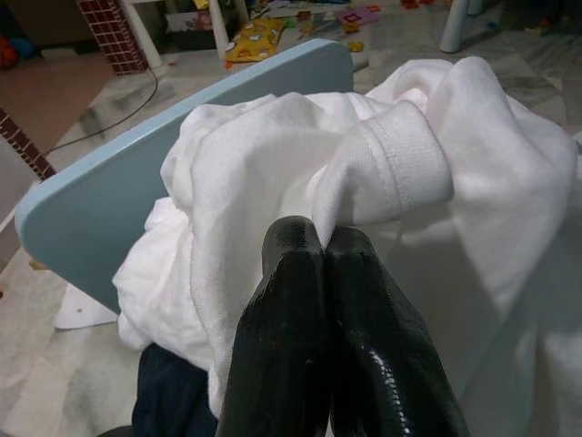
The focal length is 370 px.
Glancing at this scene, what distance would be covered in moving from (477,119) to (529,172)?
1.9cm

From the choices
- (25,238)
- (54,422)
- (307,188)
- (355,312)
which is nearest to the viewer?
(355,312)

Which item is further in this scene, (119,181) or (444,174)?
(119,181)

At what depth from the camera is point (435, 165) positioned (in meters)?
0.09

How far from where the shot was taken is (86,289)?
311mm

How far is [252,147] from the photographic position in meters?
0.11

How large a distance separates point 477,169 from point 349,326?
59 mm

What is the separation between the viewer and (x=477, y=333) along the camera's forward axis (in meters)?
0.12

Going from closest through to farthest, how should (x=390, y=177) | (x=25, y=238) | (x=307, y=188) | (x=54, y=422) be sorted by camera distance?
(x=390, y=177) < (x=307, y=188) < (x=25, y=238) < (x=54, y=422)

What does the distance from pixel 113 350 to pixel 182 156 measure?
2.927ft

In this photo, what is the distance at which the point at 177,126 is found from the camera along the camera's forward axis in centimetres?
30.8

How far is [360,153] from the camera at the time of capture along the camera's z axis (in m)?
0.09

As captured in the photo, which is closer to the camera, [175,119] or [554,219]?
[554,219]

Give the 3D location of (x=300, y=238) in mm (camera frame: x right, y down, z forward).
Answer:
(1, 4, 80)

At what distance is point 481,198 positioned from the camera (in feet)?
0.32

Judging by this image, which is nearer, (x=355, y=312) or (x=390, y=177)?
(x=355, y=312)

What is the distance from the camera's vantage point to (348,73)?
1.353ft

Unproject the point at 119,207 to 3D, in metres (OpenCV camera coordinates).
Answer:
(-0.143, -0.009, 0.301)

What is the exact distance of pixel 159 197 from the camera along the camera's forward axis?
0.32 metres

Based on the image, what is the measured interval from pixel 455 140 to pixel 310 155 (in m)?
0.04

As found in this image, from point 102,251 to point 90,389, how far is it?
29.11 inches

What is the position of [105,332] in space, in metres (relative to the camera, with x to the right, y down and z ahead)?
(-0.488, 0.294, 0.950)

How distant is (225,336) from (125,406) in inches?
35.91
